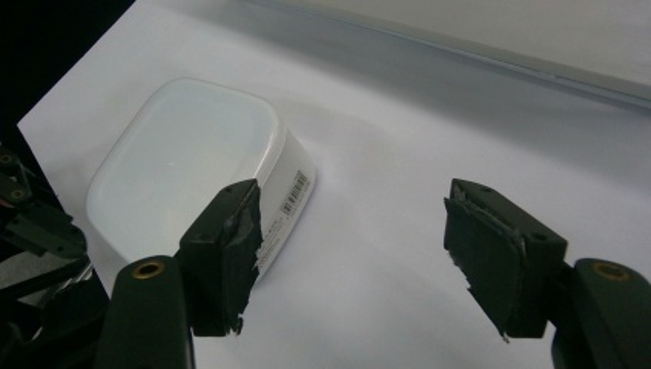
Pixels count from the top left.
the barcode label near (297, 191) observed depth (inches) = 7.8
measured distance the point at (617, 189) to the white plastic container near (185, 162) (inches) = 8.8
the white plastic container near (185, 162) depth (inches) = 7.5
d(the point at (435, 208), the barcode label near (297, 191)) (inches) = 3.2
